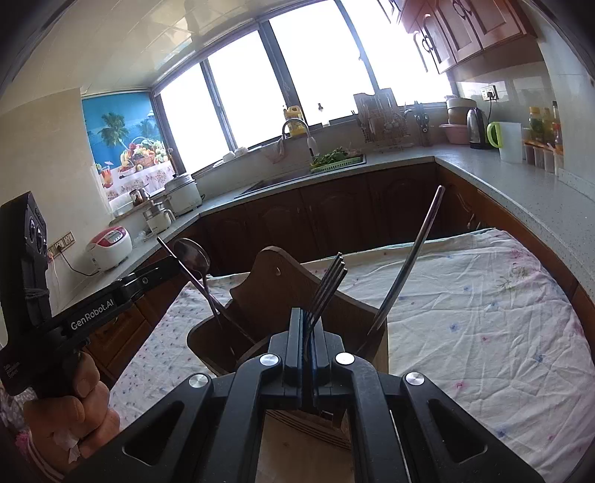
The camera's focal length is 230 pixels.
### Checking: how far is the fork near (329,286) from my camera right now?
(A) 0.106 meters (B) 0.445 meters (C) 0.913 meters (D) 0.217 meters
A

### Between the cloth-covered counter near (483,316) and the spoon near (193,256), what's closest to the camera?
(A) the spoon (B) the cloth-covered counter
A

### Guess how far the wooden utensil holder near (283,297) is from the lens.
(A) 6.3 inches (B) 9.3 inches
A

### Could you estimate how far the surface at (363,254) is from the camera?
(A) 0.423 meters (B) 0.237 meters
A

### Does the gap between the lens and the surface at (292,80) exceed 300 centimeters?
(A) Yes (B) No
B

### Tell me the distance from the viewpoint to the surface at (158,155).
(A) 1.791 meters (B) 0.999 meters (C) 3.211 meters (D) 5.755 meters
A

